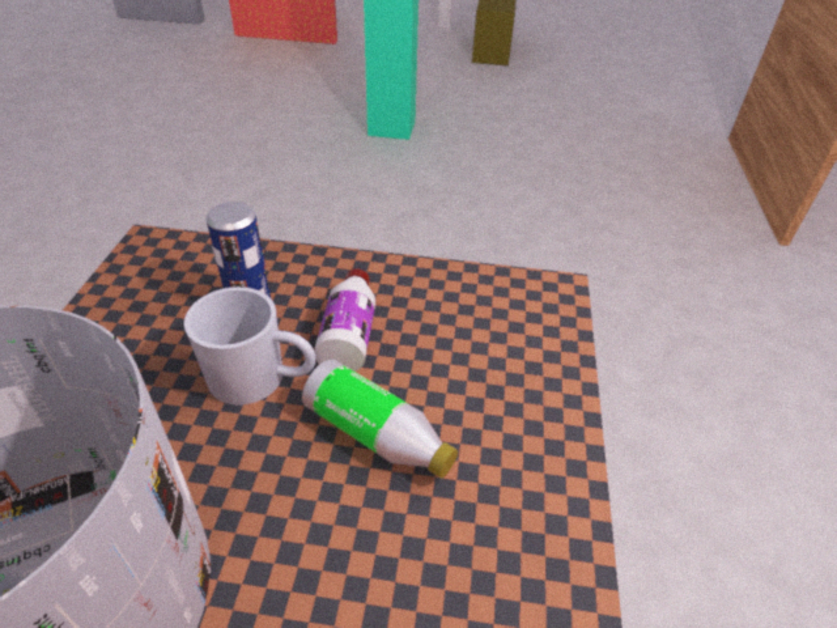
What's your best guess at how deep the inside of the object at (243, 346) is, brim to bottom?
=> 0.086 m
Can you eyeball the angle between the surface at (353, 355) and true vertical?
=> 0 deg
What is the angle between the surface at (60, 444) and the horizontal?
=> 89 deg
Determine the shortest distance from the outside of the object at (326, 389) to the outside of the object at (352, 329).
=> 0.016 m
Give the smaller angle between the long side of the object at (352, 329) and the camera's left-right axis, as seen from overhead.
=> 86 deg
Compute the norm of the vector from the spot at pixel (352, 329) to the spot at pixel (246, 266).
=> 0.144 m
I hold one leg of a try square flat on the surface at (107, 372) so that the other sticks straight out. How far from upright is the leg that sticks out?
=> 90 deg
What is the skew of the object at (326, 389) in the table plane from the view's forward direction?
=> 56 deg
